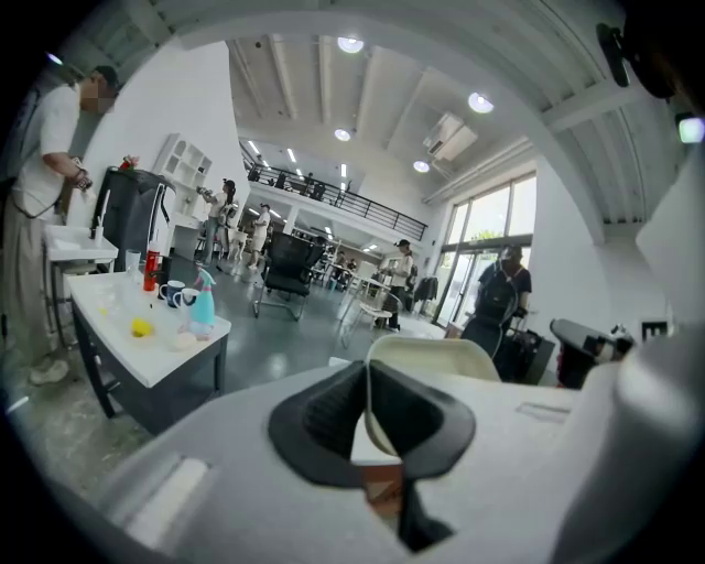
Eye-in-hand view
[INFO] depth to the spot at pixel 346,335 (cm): 201.4
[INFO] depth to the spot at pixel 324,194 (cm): 585.9
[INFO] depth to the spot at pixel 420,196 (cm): 595.6
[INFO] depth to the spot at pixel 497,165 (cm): 289.5
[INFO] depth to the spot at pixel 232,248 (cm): 354.3
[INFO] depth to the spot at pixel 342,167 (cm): 602.0
